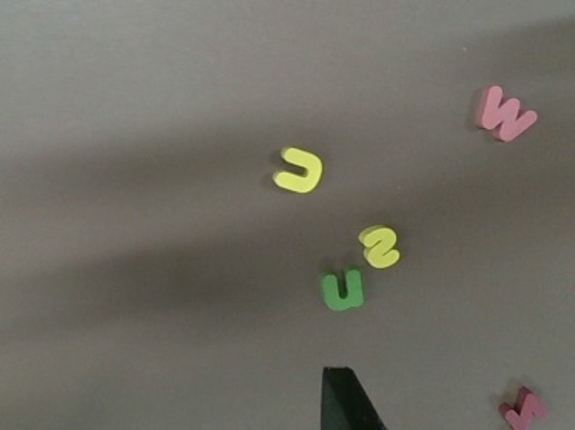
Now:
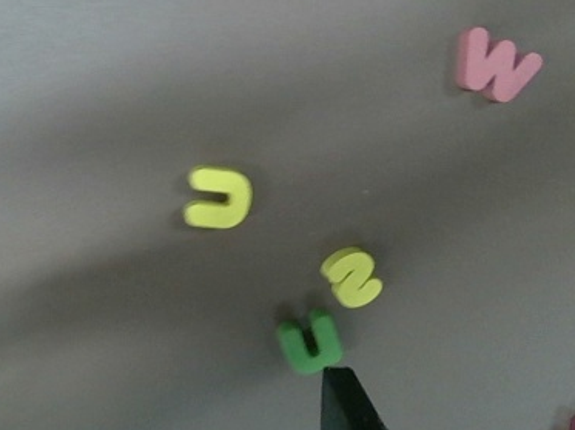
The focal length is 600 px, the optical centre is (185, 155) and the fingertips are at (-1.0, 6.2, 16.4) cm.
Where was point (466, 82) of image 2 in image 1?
[481, 123]
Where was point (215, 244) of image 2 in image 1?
[289, 203]
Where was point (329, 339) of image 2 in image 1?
[355, 287]
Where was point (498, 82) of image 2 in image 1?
[504, 126]
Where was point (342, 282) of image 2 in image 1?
[372, 248]
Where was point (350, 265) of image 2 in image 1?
[380, 237]
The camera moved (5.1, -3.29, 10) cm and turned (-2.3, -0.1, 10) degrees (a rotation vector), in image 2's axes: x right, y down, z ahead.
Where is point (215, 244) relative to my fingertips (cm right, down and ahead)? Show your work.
In image 1: (289, 203)
Lens distortion: small
With the camera's turn undone = (289, 203) rotated by (2.3, 0.1, -10) degrees = (295, 160)
Disparity in y = 160 - 244 = -84 px
Pixels from centre = 160 - 155 = 5 px
Depth = (focal length × move down - pixels from centre × move ahead) / disparity = (600 × (-3.29) - 5 × 10) / (-84) = (-1974 - 50) / (-84) = -2024 / (-84) = 24.1 cm
Right of the camera = (x - centre x) × depth / focal length = (215 - 185) × 24.1 / 600 = 1.2 cm
Down from the camera = (y - centre y) × depth / focal length = (244 - 155) × 24.1 / 600 = 3.6 cm
From the fingertips = (right, down, depth) - fingertips = (1.2, 3.6, 24.1) - (-1.0, 6.2, 16.4) = (2.2, -2.6, 7.7) cm
Between the fingers? no
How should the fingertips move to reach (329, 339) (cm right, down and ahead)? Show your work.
In image 1: (355, 287)
Lens distortion: small
With the camera's turn undone = (355, 287) rotated by (2.3, 0.1, -10) degrees = (373, 231)
Disparity in y = 231 - 339 = -108 px
Pixels from centre = 231 - 155 = 76 px
Depth = (focal length × move down - pixels from centre × move ahead) / disparity = (600 × (-3.29) - 76 × 10) / (-108) = (-1974 - 760) / (-108) = -2734 / (-108) = 25.3 cm
Right of the camera = (x - centre x) × depth / focal length = (329 - 185) × 25.3 / 600 = 6.1 cm
Down from the camera = (y - centre y) × depth / focal length = (339 - 155) × 25.3 / 600 = 7.8 cm
From the fingertips = (right, down, depth) - fingertips = (6.1, 7.8, 25.3) - (-1.0, 6.2, 16.4) = (7.1, 1.6, 8.9) cm
Between the fingers? no
